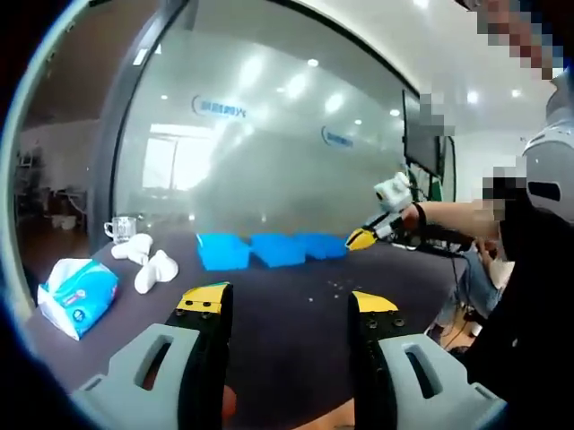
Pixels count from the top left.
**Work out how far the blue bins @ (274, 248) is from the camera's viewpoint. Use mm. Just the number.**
474

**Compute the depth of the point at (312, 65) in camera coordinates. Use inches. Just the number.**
33.7

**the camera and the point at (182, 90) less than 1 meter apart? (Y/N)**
Y

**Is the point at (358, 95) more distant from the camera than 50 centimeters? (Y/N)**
Y

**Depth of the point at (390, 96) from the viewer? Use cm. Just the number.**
126.1

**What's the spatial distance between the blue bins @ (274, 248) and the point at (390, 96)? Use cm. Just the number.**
158.6

